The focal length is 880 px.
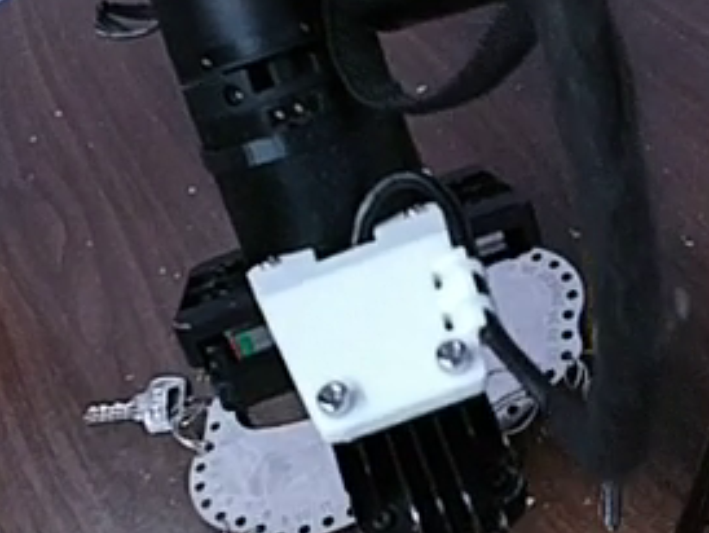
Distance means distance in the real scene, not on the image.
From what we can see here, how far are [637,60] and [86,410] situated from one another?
30.6cm

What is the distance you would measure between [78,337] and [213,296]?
200mm

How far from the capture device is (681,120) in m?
0.375

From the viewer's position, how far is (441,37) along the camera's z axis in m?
0.452

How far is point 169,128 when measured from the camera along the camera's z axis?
1.572 feet

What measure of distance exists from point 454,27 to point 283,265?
0.913ft

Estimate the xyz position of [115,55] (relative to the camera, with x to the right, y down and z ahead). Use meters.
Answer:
(-0.154, -0.134, 0.540)

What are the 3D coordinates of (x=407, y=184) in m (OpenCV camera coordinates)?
(0.014, -0.021, 0.228)

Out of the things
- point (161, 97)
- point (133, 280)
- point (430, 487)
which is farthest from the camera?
point (161, 97)

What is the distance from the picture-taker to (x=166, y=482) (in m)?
0.352

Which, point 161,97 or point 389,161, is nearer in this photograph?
point 389,161

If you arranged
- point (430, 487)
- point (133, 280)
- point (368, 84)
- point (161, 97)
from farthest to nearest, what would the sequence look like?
point (161, 97) > point (133, 280) > point (368, 84) > point (430, 487)

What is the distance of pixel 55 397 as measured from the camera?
396mm

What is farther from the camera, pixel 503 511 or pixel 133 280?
pixel 133 280

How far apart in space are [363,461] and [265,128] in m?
0.091

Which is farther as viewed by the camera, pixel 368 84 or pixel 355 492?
pixel 368 84

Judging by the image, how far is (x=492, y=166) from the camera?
39.2cm

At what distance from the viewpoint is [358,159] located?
0.223 metres

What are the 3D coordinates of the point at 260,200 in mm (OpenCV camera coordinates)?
(-24, -17, 227)

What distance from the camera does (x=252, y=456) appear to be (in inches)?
13.56

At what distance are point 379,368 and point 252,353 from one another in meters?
0.059

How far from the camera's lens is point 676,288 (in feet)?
1.080

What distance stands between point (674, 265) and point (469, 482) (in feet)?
0.675
